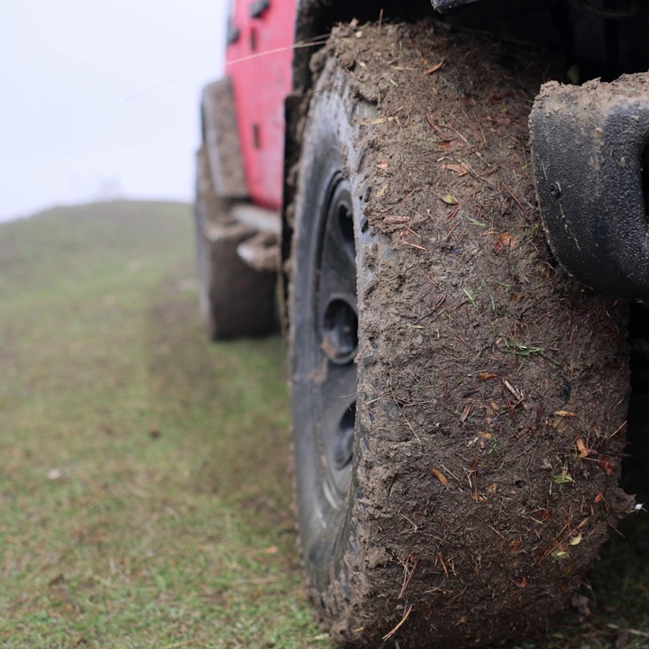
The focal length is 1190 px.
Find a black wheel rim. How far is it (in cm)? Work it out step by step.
Position in the image: (334, 345)
Opposite edges: (330, 516), (337, 175)
Size in pixels = √((337 - 330)² + (516 - 175)²) = 341 px
Actual size ≈ 48.1 cm
Depth = focal length × actual size / size in pixels = 1190 × 48.1 / 341 = 167.9 cm
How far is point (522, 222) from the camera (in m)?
1.279
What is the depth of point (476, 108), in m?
1.342
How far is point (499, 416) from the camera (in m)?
1.262
